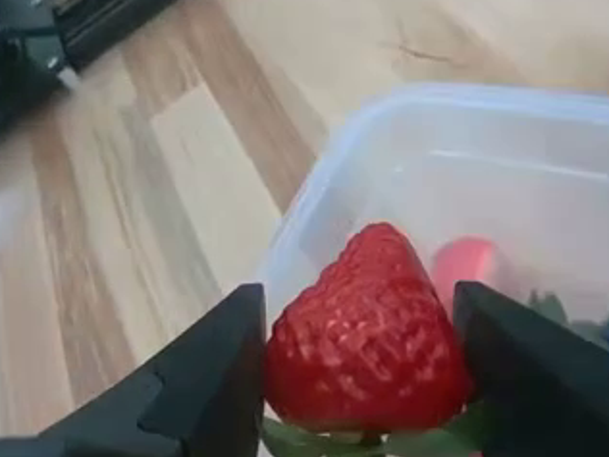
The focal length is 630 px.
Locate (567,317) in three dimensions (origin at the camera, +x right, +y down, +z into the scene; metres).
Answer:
(0.094, 0.031, 0.225)

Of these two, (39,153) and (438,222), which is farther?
(39,153)

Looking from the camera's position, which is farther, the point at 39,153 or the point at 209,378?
the point at 39,153

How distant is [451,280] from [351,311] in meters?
0.142

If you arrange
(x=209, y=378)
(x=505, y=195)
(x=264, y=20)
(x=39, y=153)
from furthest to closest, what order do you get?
(x=39, y=153) > (x=264, y=20) > (x=505, y=195) > (x=209, y=378)

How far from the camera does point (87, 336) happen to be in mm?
319

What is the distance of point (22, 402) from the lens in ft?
1.035

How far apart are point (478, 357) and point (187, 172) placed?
27.9 cm

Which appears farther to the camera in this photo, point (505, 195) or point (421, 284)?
point (505, 195)

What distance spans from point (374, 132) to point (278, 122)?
0.500 feet

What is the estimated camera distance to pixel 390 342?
3.49 inches

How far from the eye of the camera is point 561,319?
21.1cm

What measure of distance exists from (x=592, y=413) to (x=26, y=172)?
1.387 ft

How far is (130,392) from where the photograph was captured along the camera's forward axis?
0.222ft

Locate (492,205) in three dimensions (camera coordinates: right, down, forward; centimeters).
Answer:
(7.7, -1.0, 25.8)

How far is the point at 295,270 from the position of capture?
0.611 feet

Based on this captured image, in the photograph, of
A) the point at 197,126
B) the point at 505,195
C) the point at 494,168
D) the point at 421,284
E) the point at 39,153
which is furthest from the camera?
the point at 39,153

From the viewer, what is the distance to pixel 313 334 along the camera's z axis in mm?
91

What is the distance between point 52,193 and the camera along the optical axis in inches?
15.64

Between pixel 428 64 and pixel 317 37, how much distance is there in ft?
0.265

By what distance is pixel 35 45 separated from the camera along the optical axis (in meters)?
0.452

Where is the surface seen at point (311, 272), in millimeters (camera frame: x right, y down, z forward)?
(2, 13, 190)

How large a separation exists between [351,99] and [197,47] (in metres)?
0.140
